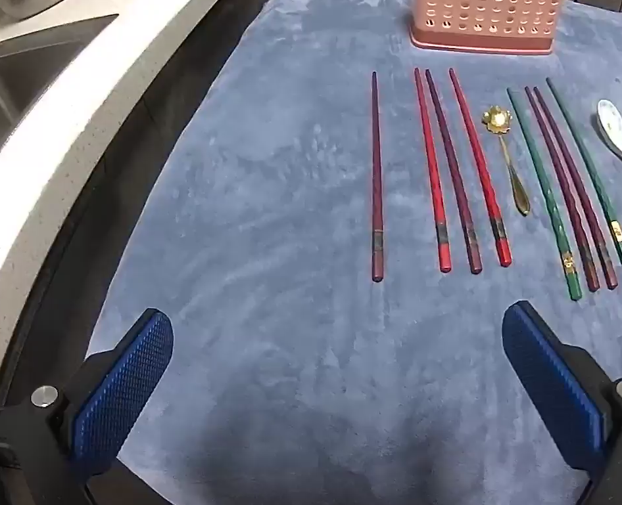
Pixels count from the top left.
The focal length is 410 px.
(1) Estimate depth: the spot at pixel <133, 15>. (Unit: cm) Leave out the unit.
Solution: 43.4
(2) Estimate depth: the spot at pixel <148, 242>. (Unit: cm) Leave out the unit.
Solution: 32.7
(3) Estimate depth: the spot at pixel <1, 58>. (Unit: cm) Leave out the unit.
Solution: 49.1
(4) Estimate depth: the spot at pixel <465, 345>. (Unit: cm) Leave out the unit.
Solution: 25.2
